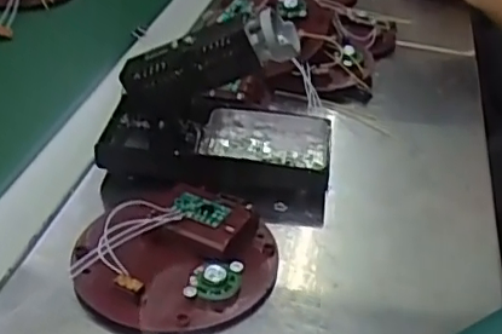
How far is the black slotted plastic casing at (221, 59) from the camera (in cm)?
48.8
